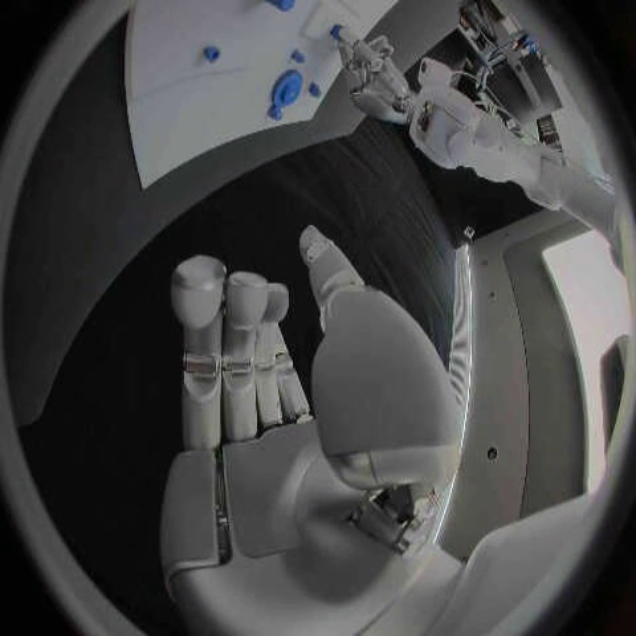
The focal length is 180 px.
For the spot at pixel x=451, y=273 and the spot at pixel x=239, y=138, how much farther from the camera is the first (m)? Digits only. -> 1.53
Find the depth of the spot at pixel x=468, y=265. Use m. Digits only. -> 1.86
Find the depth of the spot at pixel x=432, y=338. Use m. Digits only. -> 1.11
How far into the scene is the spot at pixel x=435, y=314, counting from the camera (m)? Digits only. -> 1.22
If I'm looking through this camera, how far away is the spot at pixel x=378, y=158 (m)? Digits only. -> 1.32
